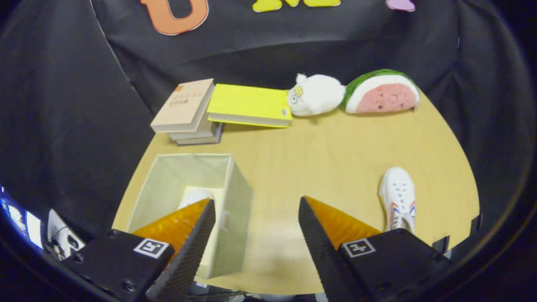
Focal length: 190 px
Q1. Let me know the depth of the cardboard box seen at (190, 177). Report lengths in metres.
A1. 0.417 metres

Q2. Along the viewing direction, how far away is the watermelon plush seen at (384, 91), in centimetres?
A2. 47.2 centimetres

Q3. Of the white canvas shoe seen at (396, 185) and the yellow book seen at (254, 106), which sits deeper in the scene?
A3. the yellow book

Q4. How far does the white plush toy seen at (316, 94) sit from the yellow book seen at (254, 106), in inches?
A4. 7.6 inches

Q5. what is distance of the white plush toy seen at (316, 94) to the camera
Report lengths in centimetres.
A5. 53.2 centimetres

